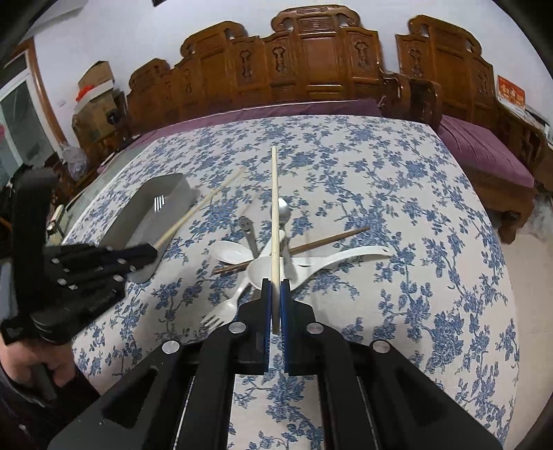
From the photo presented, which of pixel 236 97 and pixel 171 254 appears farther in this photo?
pixel 236 97

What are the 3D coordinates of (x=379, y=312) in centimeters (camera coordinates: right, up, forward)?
(10.9, -8.3, 19.4)

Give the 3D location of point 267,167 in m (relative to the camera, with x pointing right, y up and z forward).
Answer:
(-0.015, 0.131, 0.410)

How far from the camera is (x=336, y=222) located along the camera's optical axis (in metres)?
0.29

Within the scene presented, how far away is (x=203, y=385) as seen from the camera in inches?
1.98

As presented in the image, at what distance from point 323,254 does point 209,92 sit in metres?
1.47

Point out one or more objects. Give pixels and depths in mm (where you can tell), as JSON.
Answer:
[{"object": "brown chopstick", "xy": [331, 238], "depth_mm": 264}, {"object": "white plastic fork", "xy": [224, 308], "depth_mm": 231}, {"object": "metal spoon", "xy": [285, 211]}]

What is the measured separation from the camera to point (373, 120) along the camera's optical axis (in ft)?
1.65

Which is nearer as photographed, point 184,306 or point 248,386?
point 248,386

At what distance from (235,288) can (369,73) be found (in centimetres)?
126.2

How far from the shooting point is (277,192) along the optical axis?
0.598 ft

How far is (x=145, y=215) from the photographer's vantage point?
39.2cm

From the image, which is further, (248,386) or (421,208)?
(421,208)

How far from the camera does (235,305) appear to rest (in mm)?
230

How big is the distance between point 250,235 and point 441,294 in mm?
263

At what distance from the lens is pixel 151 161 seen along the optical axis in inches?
24.19

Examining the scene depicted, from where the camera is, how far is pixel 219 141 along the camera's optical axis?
563 millimetres

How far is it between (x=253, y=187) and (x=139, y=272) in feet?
0.79
